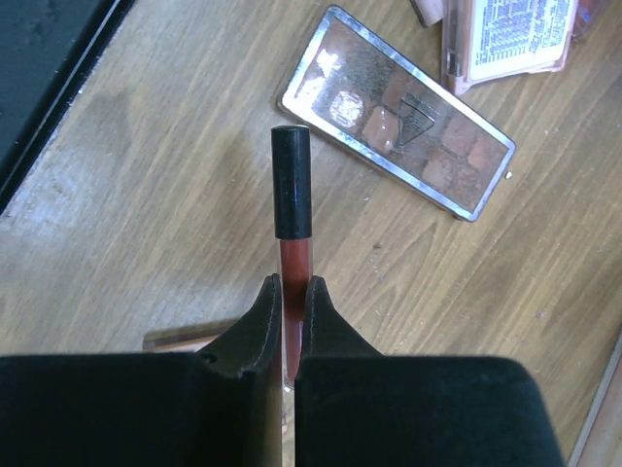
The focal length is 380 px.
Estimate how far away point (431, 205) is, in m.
0.220
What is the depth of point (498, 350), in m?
0.262
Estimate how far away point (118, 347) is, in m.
0.187
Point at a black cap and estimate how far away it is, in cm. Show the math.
Position in the image: (290, 140)
Opposite edges: (290, 125), (293, 238)
Size in pixels = sqrt((293 - 290)^2 + (238 - 125)^2) = 113 px
Physical size: about 3.8 cm
Depth = focal length * physical size / size in pixels = 380 * 3.8 / 113 = 12.8 cm
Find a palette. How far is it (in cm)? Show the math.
Position in the image: (355, 89)
Opposite edges: (371, 163), (426, 75)
Size in pixels = sqrt((426 - 371)^2 + (163 - 75)^2) = 104 px
Physical size: about 5.1 cm
Depth = focal length * physical size / size in pixels = 380 * 5.1 / 104 = 18.6 cm
